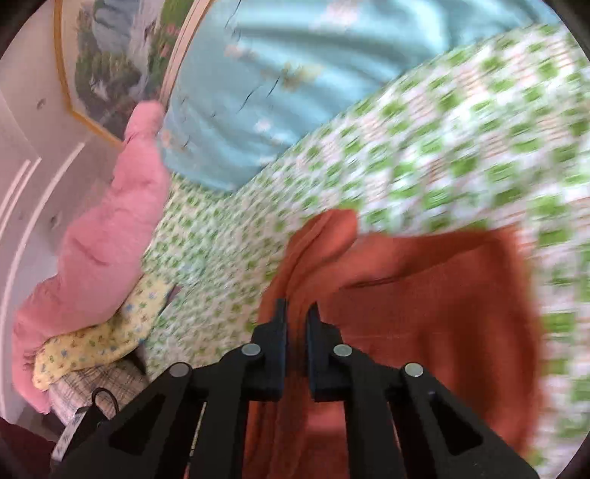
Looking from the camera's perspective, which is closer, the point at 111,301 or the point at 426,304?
the point at 426,304

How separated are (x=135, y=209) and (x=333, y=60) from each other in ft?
2.320

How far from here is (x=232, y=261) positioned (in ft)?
1.860

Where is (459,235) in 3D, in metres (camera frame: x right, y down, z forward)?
(0.137, -0.005, 0.160)

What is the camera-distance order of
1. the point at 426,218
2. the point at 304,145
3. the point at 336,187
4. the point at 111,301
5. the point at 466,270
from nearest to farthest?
the point at 466,270, the point at 426,218, the point at 336,187, the point at 304,145, the point at 111,301

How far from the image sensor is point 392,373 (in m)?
0.066

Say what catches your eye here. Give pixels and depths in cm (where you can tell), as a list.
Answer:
- yellow patterned cloth (96, 339)
- pink blanket (107, 223): 61.6 cm
- garment (428, 298): 15.6 cm

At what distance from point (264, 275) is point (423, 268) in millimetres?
294

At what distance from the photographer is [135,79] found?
0.627 meters

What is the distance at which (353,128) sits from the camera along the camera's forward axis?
30.7cm

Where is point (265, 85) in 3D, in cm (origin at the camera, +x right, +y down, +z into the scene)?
(-4.9, -26.1, 33.3)

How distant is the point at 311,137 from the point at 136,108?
0.771 metres

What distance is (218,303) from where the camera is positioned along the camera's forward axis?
517 mm

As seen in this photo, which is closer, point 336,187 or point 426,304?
point 426,304

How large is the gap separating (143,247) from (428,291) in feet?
2.587

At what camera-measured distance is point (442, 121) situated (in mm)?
203

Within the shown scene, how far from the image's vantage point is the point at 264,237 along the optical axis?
1.533 ft

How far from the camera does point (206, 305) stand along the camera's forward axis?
0.564m
